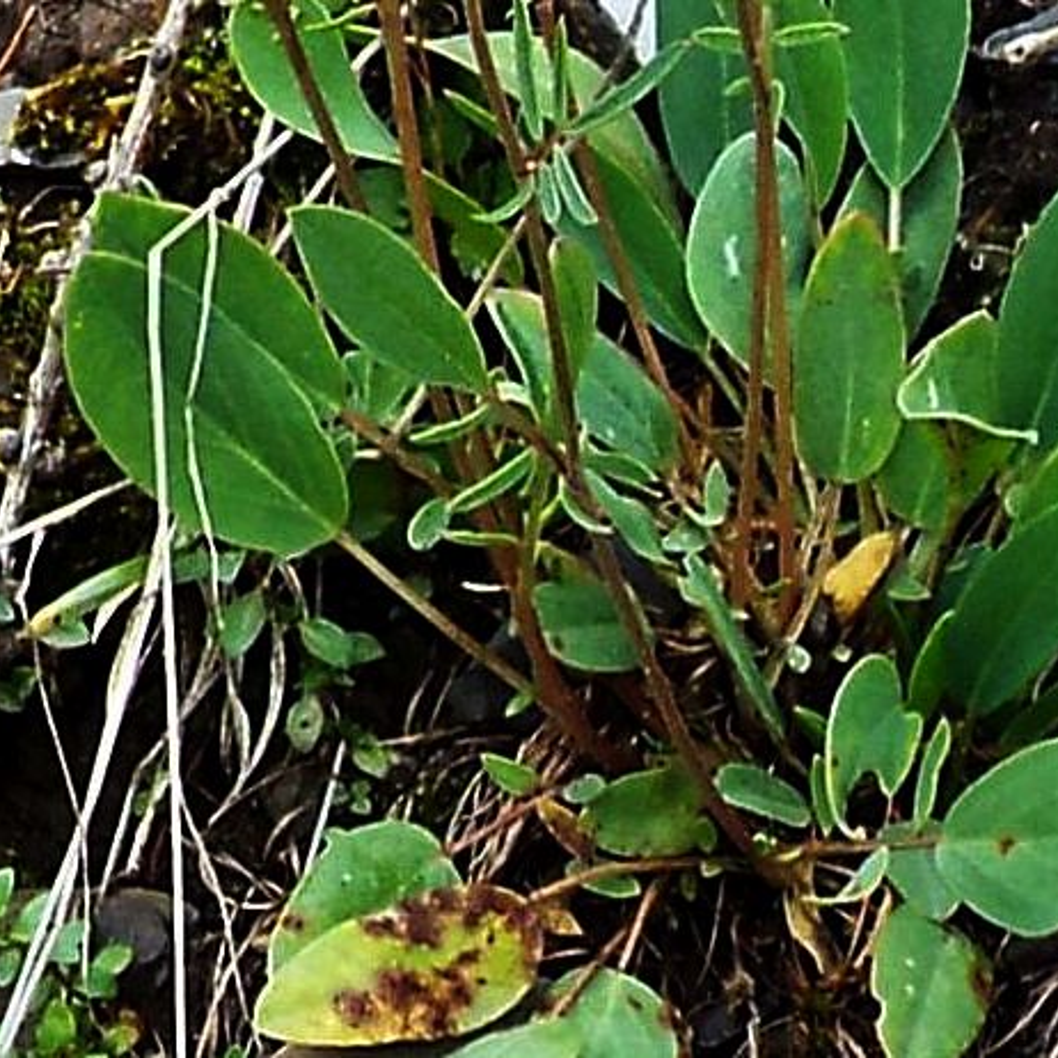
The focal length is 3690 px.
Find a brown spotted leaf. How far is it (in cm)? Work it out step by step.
Pixel: (406, 972)
Edges: (253, 1020), (539, 930)
Apparent span = √((539 - 253)² + (1020 - 930)²) = 300 px
True span ≈ 3.7 cm
Depth = focal length × true span / apparent span = 3690 × 3.7 / 300 = 45.5 cm
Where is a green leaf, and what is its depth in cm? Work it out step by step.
Pixel: (209, 379)
Edges: (99, 204), (319, 543)
Apparent span = √((319 - 99)² + (543 - 204)²) = 404 px
True span ≈ 4.8 cm
Depth = focal length × true span / apparent span = 3690 × 4.8 / 404 = 43.8 cm
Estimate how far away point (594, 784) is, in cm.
46.4
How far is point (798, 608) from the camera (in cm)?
46.8
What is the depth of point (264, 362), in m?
0.43
